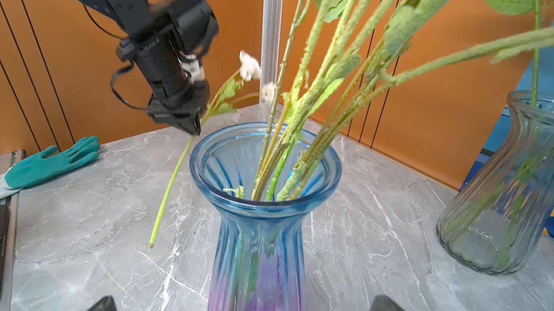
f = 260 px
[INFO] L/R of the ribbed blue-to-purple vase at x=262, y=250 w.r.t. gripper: Right.
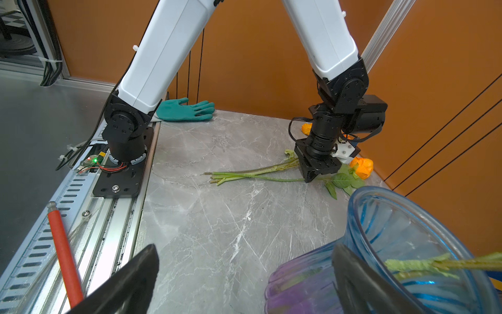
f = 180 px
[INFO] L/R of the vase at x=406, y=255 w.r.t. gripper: Right.
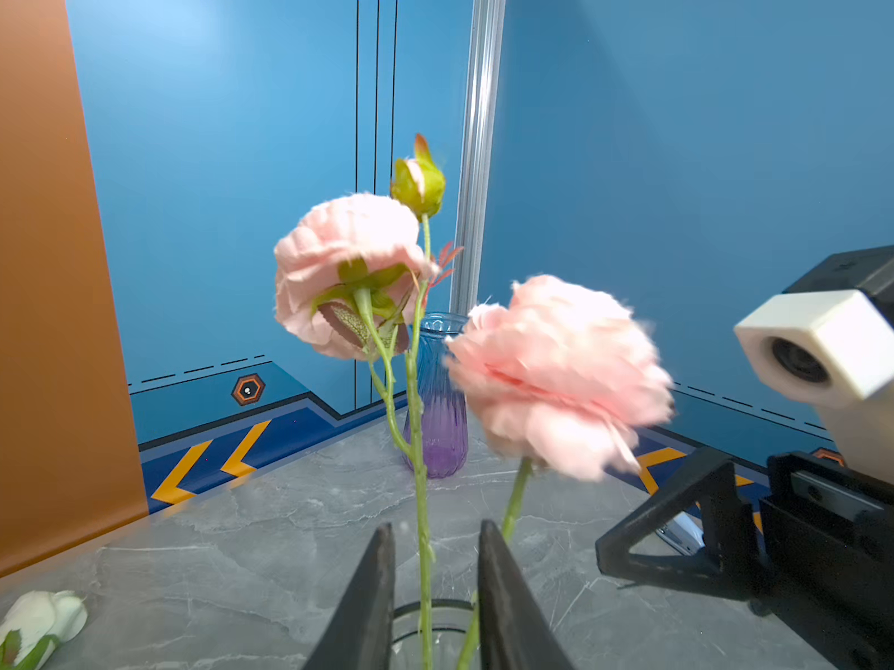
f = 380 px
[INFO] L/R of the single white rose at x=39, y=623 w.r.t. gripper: Left.
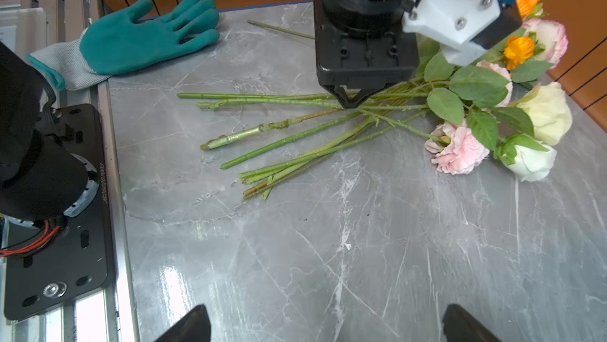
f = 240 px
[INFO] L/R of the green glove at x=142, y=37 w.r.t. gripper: Left.
